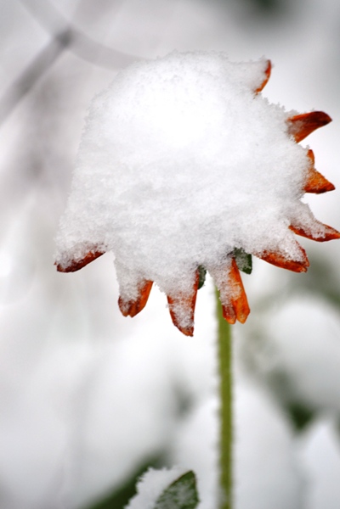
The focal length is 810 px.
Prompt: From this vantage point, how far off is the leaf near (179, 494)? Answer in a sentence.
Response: The distance between the lens and the leaf near (179, 494) is 232 millimeters.

